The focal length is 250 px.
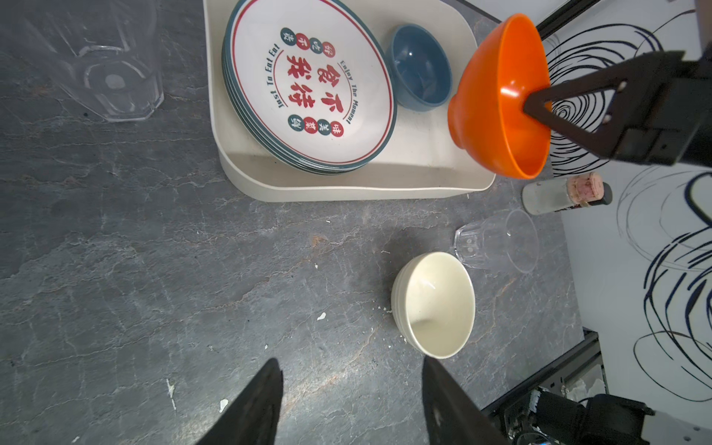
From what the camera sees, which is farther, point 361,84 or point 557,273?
point 557,273

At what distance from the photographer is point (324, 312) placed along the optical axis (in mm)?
290

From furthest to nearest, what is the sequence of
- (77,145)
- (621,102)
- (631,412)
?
(631,412) > (77,145) > (621,102)

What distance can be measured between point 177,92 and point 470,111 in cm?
27.3

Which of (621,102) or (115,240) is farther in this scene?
(115,240)

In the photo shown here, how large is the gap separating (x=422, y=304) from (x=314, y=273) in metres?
0.160

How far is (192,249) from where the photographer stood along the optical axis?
0.237 metres

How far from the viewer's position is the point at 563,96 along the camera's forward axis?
0.695 ft

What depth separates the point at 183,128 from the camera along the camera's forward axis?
0.808ft

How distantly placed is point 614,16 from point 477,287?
0.667m

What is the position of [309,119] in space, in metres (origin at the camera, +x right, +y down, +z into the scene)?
(-0.050, -0.114, 0.282)

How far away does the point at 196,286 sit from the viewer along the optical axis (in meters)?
0.235

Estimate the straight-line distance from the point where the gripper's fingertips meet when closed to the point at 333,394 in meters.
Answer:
0.228

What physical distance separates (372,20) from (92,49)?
1.039 feet

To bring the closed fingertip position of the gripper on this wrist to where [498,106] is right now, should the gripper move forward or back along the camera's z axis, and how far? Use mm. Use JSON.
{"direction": "forward", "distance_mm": 71}

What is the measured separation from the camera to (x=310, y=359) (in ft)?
0.904

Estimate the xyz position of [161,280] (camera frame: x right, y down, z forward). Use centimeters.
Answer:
(-17.2, 4.5, 22.3)

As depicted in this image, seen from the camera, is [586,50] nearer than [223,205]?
No

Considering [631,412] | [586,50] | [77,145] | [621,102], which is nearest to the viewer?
[621,102]

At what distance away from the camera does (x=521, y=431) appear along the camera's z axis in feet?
1.323

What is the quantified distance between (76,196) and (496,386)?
57.8cm

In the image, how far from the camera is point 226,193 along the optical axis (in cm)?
25.7

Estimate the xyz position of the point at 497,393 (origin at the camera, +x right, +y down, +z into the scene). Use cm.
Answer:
(23.9, 25.8, 41.2)

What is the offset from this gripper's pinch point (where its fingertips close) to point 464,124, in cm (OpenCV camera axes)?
(8.8, -12.6, 10.1)

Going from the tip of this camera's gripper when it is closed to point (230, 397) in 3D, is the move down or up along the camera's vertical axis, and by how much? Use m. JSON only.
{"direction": "down", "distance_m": 0.100}

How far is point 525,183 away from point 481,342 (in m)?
0.339

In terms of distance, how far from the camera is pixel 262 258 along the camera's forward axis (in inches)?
10.47
